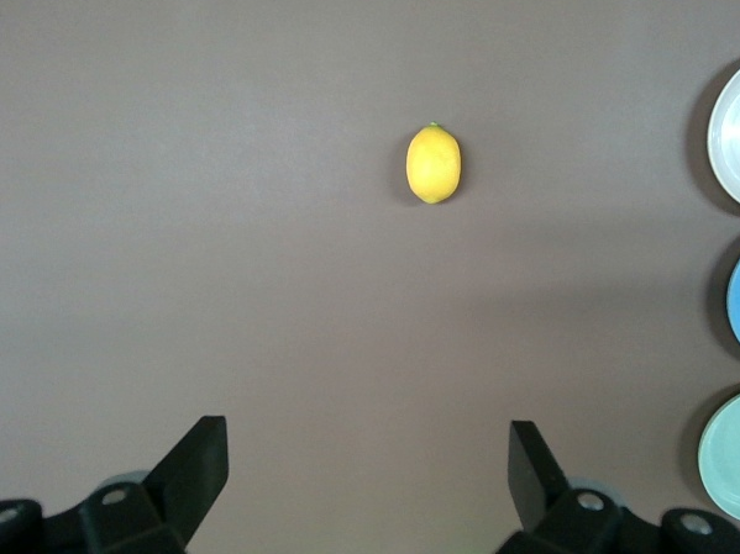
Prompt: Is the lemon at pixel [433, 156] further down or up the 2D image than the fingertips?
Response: Up.

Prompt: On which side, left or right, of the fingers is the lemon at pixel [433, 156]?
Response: Right.

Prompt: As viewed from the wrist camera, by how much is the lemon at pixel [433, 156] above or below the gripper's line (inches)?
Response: 5.8 inches up.

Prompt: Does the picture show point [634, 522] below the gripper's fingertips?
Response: Yes.

